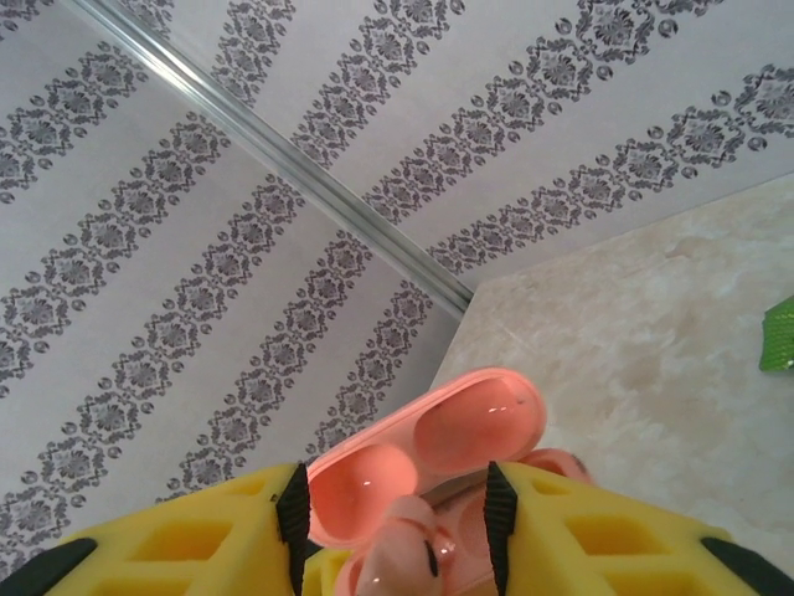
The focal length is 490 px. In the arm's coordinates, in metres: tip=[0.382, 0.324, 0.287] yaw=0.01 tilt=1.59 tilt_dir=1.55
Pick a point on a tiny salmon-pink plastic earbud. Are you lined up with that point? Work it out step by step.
Tiny salmon-pink plastic earbud: at (401, 561)
Going straight down, the gripper lands at: (480, 538)
Error right in the image ≈ -0.010 m
Error up in the image ≈ -0.005 m
Image right, in the arm's axes = (cos(yaw), sin(yaw)) = (cos(0.01), sin(0.01)) = (1.000, 0.010)
Image up, in the arm's axes = (-sin(yaw), cos(yaw)) = (-0.010, 1.000)
Move = error right * image right + error up * image up = -0.010 * (1.000, 0.010) + (-0.005) * (-0.010, 1.000) = (-0.010, -0.005) m
Goal = tip + move = (0.382, 0.324) + (-0.010, -0.005) = (0.372, 0.319) m
Distance to move = sqrt((-0.010)^2 + (-0.005)^2) = 0.011 m
Lined up (within 0.02 m)? 0.011 < 0.02, so yes
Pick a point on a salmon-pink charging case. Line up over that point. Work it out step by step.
Salmon-pink charging case: at (480, 419)
Going straight down, the gripper lands at: (480, 538)
Error right in the image ≈ 0.013 m
Error up in the image ≈ 0.018 m
Image right, in the arm's axes = (cos(yaw), sin(yaw)) = (cos(0.01), sin(0.01)) = (1.000, 0.010)
Image up, in the arm's axes = (-sin(yaw), cos(yaw)) = (-0.010, 1.000)
Move = error right * image right + error up * image up = 0.013 * (1.000, 0.010) + 0.018 * (-0.010, 1.000) = (0.013, 0.018) m
Goal = tip + move = (0.382, 0.324) + (0.013, 0.018) = (0.395, 0.342) m
Distance to move = sqrt(0.013^2 + 0.018^2) = 0.022 m
Lined up already (within 0.02 m)? 0.022 >= 0.02, so no
